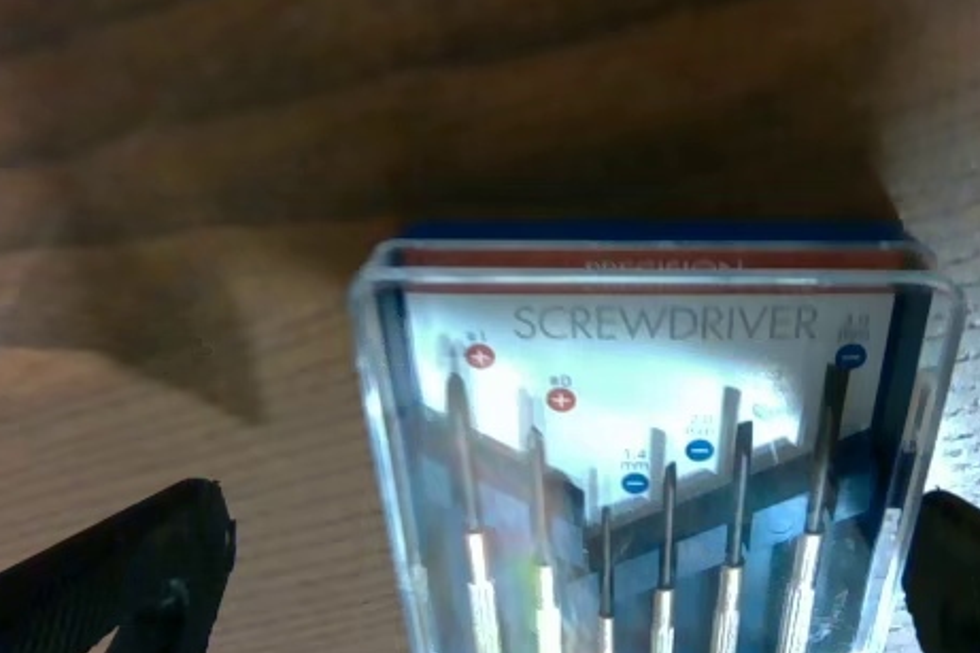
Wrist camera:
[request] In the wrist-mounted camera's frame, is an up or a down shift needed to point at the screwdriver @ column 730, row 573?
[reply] down
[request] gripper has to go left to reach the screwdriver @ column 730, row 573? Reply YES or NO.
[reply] NO
